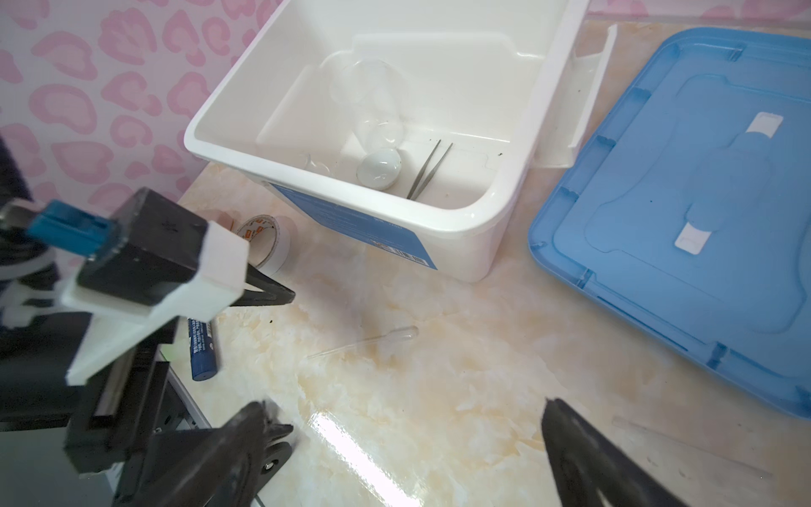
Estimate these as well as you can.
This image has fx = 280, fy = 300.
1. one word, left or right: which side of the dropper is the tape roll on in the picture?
Left.
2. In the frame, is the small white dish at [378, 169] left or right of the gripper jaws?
Left.
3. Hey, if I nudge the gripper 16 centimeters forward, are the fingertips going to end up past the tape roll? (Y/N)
N.
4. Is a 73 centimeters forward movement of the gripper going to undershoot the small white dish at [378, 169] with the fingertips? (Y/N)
N.
